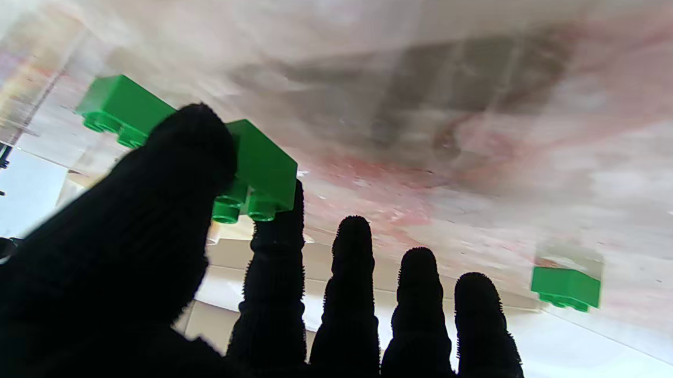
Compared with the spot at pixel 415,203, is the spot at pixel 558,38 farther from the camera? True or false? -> False.
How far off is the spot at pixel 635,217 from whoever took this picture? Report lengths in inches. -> Around 5.3 inches.
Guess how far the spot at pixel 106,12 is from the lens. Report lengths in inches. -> Around 4.1 inches.
